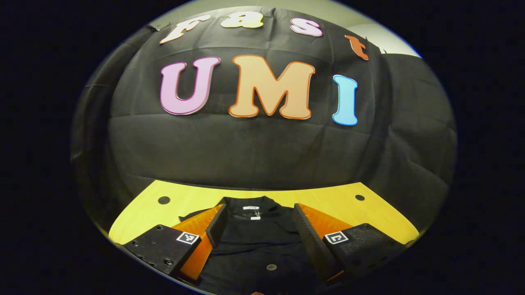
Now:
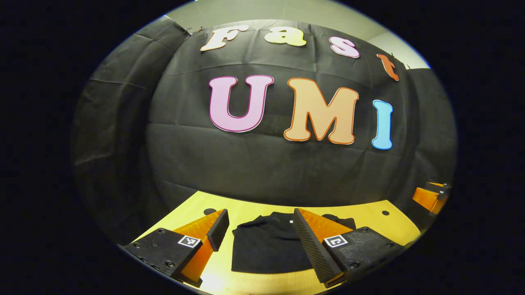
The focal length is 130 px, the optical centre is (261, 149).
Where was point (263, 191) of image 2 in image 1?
[216, 175]
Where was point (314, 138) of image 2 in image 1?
[263, 113]
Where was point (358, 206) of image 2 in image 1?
[326, 189]
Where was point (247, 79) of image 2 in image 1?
[195, 62]
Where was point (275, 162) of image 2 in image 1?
[222, 142]
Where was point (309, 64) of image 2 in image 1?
[261, 43]
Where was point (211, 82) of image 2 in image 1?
[162, 70]
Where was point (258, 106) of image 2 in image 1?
[204, 86]
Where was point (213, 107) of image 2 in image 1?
[163, 93]
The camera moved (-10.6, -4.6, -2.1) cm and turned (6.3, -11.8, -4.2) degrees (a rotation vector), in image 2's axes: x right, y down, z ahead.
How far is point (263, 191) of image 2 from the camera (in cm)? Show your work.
In image 1: (216, 175)
Lens distortion: too large to triangulate
Depth by eye ≈ 57.3 cm
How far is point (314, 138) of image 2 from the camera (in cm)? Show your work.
In image 1: (263, 113)
Lens distortion: too large to triangulate
Depth by eye ≈ 51.3 cm
